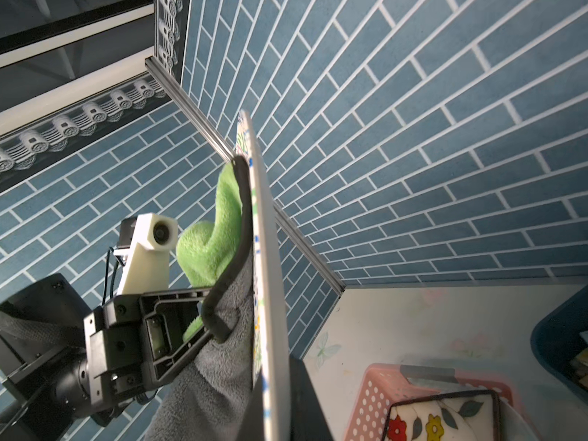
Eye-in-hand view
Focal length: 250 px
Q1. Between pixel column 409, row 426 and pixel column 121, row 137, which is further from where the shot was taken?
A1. pixel column 121, row 137

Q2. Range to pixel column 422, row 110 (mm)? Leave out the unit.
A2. 421

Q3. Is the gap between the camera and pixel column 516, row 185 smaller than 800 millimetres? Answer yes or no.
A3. yes

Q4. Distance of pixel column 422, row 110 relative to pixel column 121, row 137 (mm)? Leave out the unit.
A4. 724

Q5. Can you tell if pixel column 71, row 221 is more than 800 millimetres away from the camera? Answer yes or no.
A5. no

